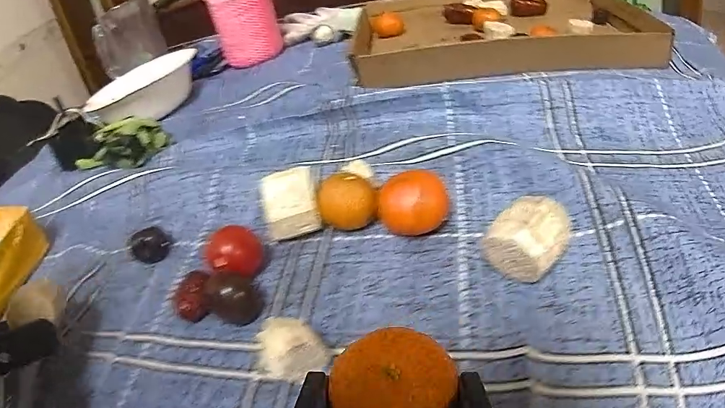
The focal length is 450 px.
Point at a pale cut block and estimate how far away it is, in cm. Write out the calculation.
Position in the image: (287, 205)
Edge pixels: (283, 170), (297, 238)
Size in the image = √((297 − 283)² + (238 − 170)²) = 69 px
Physical size ≈ 3.6 cm
Depth = focal length × physical size ÷ size in the image = 450 × 3.6 ÷ 69 = 23.5 cm
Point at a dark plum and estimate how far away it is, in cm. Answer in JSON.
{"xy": [235, 297], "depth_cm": 19.1}
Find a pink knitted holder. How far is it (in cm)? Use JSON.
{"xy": [240, 19], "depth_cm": 45.1}
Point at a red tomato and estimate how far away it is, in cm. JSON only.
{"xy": [235, 250], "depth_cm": 20.7}
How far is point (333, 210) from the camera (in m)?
0.221
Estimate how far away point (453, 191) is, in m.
0.241
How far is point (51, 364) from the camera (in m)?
0.201
